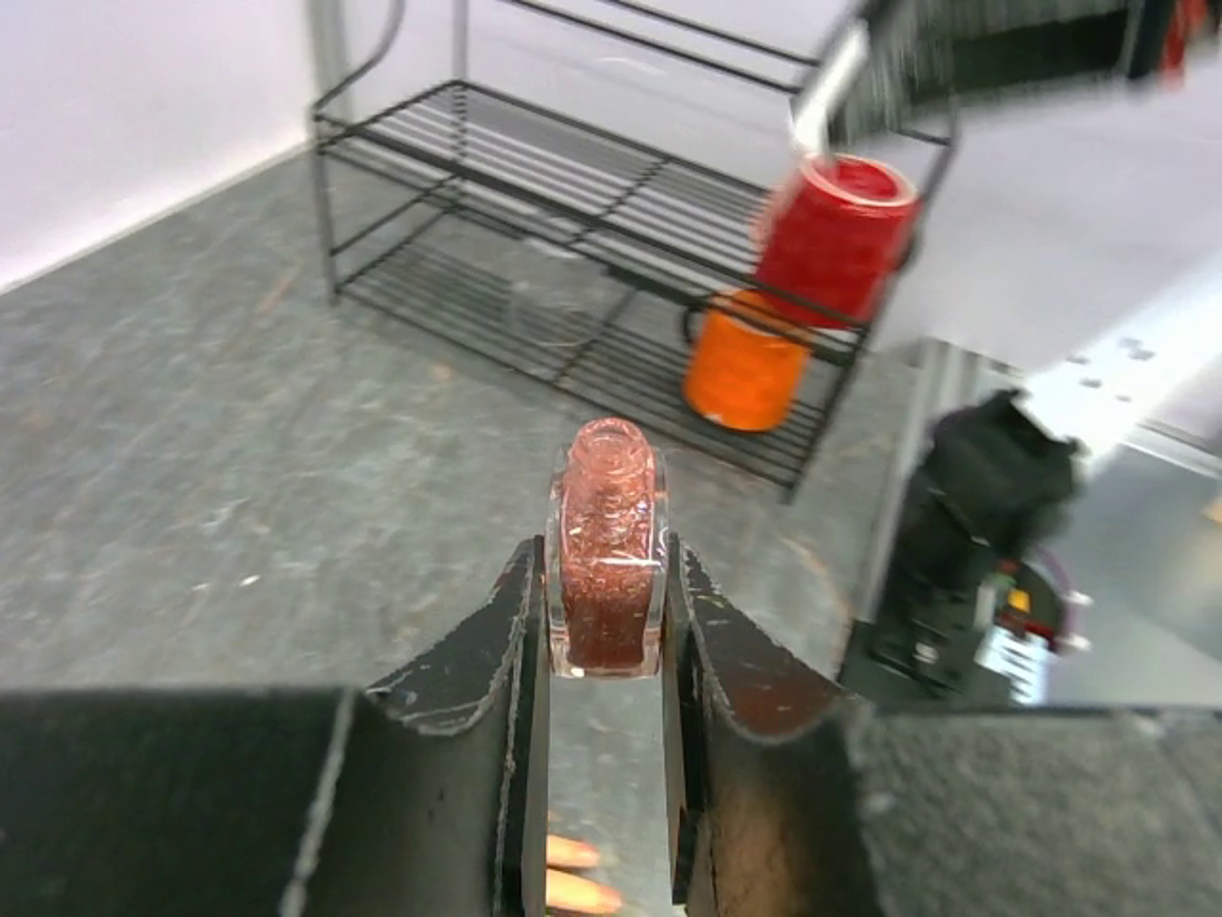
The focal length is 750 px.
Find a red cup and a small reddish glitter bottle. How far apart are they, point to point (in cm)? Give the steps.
Red cup: at (833, 230), depth ≈ 45.8 cm
Small reddish glitter bottle: at (610, 553), depth ≈ 12.1 cm
Gap across the image ≈ 20.5 cm
Depth gap = 45.8 − 12.1 = 33.7 cm
Distance = √(gap across the image² + depth gap²) = √(20.5² + 33.7²) = 39.4 cm
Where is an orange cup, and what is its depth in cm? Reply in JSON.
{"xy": [745, 375], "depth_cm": 57.4}
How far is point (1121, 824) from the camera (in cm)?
3.1
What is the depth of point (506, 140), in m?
0.820
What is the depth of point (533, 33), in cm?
73.8
